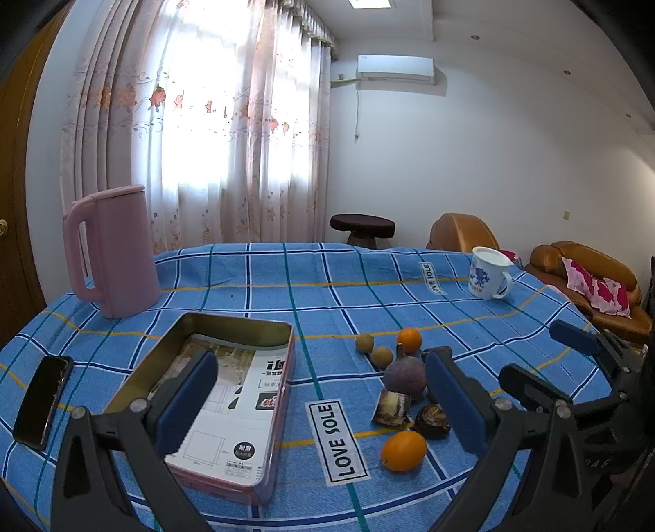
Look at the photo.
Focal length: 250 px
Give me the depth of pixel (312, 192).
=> 227.7 cm
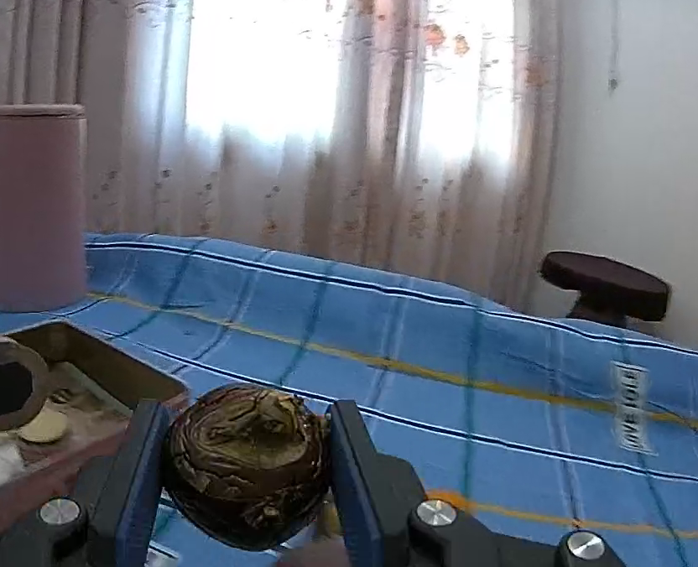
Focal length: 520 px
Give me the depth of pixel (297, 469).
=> 10.1 cm
